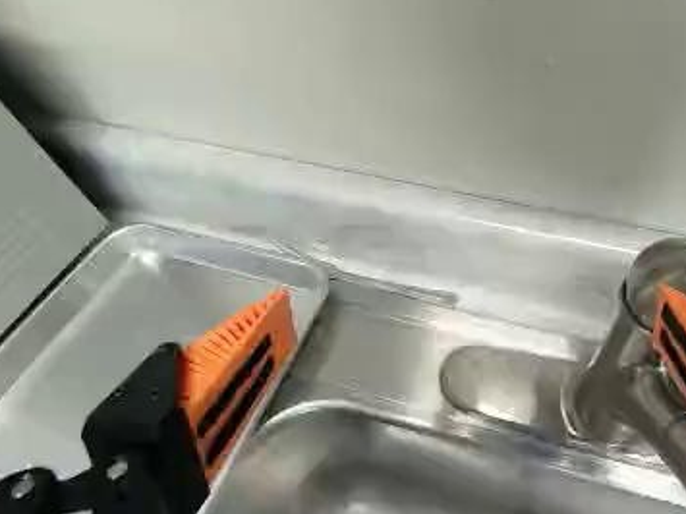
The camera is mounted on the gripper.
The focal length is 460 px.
Compute the depth of the surface at (422,439) in camera coordinates.
A. 21.5 cm B. 38.5 cm
Answer: B
What's the range from the camera to the surface at (190,196)?
A. 49.7 cm B. 96.9 cm C. 25.5 cm
Answer: A
how far between the surface at (151,393) and the surface at (402,194)
A. 18.9 cm B. 28.2 cm
Answer: B
